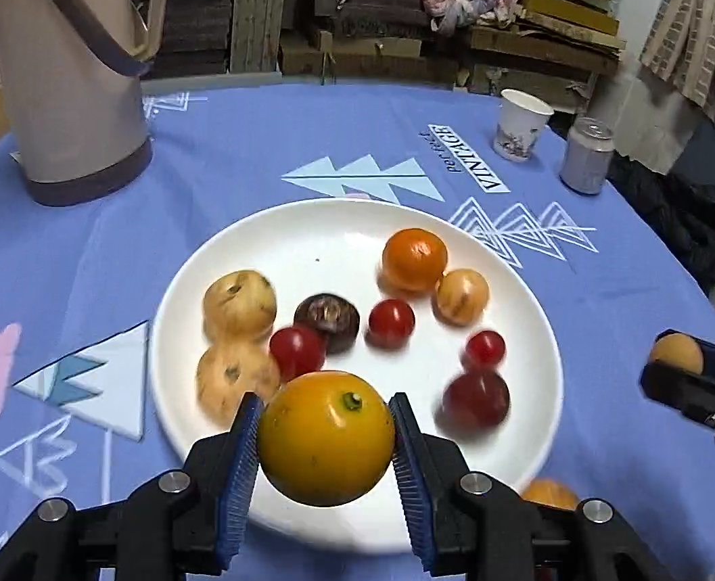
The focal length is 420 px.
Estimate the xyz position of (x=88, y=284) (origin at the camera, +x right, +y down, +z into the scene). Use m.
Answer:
(-0.214, -0.006, 0.284)

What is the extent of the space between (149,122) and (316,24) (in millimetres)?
1037

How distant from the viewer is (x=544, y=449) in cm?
20.5

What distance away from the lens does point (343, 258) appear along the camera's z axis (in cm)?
32.6

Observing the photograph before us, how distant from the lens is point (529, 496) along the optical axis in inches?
7.51

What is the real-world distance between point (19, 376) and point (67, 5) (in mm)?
299

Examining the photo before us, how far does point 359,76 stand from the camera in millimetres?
1280

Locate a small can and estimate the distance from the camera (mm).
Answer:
(584, 155), 457 mm

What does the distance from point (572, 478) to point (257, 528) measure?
19.9 centimetres

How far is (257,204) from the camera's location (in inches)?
14.78

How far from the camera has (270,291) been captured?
9.80 inches

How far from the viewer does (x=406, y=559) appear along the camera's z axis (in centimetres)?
18.8

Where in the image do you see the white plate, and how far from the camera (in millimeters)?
(527,312), 284 millimeters

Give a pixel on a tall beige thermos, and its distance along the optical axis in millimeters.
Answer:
[67,40], 244 millimeters

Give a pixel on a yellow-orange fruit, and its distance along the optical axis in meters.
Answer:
(325, 436), 0.094 meters

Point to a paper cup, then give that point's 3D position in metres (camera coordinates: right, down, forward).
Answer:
(520, 132), at (0.217, -0.208, 0.492)

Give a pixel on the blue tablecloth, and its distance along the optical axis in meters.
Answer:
[53, 279], 0.282 meters

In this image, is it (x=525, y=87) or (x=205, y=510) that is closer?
(x=205, y=510)

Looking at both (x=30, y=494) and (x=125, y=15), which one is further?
(x=125, y=15)

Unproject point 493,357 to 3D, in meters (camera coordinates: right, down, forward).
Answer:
(0.089, 0.043, 0.258)

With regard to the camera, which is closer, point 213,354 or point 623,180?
point 213,354

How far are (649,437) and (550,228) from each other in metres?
0.247

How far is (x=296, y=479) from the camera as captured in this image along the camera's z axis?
99 millimetres
